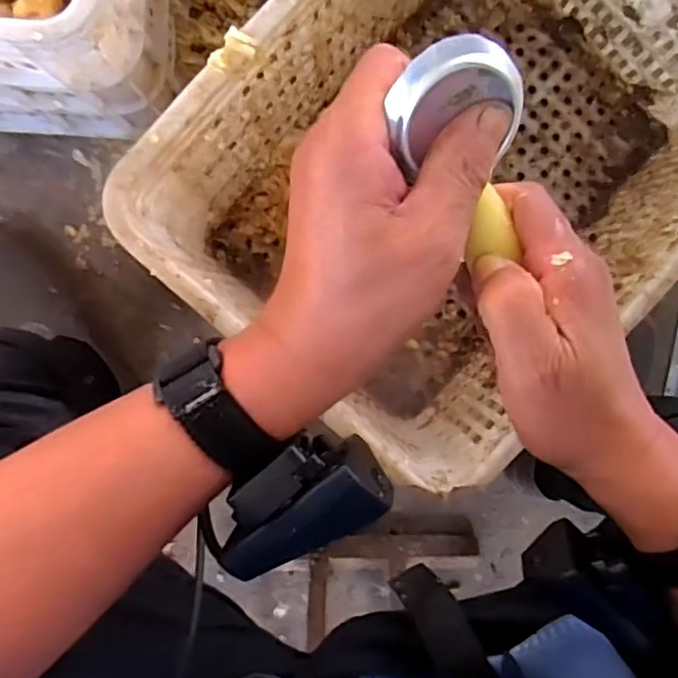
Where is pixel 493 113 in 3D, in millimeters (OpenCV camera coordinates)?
(60, -87, 238)

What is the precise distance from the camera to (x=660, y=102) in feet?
2.334

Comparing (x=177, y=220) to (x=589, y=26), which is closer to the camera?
(x=177, y=220)

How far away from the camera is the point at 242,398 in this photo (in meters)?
0.244

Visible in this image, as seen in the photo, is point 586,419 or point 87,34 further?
point 87,34

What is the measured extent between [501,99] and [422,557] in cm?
63.5

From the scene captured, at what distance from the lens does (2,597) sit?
0.240 meters

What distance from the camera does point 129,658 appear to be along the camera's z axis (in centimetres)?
38.1

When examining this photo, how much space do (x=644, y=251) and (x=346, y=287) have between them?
0.402 m

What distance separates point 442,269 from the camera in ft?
0.776

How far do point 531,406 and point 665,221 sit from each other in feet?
1.283

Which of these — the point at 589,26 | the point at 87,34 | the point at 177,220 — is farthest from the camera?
the point at 589,26

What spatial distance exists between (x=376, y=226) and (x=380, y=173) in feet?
0.065

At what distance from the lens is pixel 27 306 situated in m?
0.708

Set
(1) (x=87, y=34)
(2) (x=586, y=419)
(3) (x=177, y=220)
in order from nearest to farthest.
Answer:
1. (2) (x=586, y=419)
2. (1) (x=87, y=34)
3. (3) (x=177, y=220)

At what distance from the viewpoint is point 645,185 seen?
0.677 m

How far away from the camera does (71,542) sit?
0.245 meters

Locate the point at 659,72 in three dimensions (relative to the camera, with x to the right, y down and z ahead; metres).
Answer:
(0.364, -0.303, 0.679)

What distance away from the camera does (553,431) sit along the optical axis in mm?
252

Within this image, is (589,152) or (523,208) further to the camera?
(589,152)

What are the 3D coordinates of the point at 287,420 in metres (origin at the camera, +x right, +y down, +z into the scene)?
(-0.017, 0.030, 0.245)

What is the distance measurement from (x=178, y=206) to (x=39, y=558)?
0.402 meters

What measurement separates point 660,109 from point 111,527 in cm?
74.3
